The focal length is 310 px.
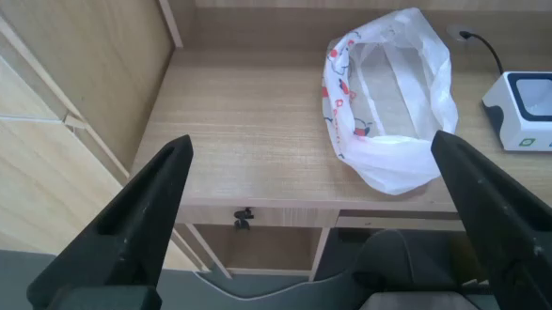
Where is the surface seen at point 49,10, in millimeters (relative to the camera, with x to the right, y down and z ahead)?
(-239, -153, 337)

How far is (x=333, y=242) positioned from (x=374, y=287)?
193mm

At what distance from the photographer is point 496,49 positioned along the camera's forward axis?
0.609 metres

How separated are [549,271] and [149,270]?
0.099 m

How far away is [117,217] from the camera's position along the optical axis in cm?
8.9

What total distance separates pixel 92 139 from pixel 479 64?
0.664m

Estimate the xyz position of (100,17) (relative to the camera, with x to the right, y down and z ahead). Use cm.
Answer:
(-23.0, -18.0, 41.5)

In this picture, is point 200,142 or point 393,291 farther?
point 393,291

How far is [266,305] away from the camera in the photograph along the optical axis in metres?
0.998

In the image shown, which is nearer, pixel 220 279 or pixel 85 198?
pixel 85 198

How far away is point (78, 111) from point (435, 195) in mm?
478

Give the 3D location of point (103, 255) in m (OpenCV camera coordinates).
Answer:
(-0.041, 0.024, 0.075)

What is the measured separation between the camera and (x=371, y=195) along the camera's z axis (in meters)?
0.434

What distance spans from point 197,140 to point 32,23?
238 mm

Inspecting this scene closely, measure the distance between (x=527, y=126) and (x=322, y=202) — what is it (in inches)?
12.03

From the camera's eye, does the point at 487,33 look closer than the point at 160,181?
No

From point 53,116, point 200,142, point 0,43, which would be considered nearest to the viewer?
point 0,43

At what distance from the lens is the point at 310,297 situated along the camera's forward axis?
1006mm

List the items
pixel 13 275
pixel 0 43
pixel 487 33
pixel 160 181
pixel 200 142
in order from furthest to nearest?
pixel 13 275 → pixel 487 33 → pixel 200 142 → pixel 0 43 → pixel 160 181

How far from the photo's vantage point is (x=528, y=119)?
436 millimetres

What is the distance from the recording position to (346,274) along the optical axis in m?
1.040

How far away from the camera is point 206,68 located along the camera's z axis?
23.01 inches

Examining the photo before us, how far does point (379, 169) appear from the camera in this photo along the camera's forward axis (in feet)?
1.290
